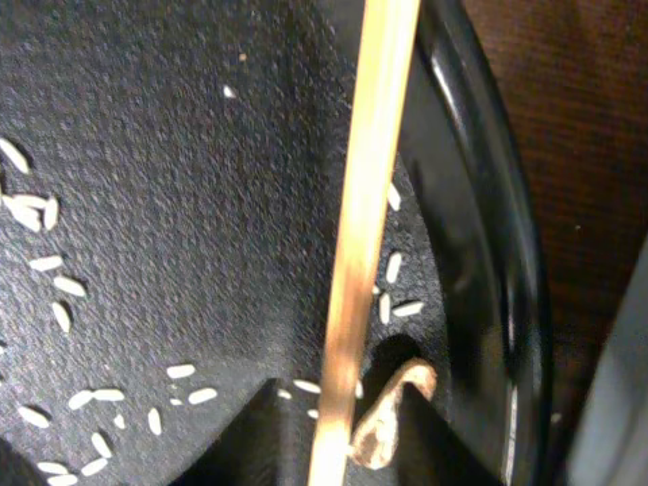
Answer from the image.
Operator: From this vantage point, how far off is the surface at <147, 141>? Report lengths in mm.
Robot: About 90 millimeters.
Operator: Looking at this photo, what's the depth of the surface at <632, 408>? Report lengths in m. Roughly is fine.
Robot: About 0.08 meters from the camera.
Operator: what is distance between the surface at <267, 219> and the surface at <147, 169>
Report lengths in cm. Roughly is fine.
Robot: 3 centimeters or so.
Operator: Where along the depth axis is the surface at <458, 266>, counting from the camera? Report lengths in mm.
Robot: Maybe 94 millimeters.
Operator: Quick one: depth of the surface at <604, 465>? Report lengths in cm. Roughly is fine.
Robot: It's roughly 9 centimeters from the lens.
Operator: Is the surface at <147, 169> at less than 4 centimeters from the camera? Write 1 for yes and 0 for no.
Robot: 0
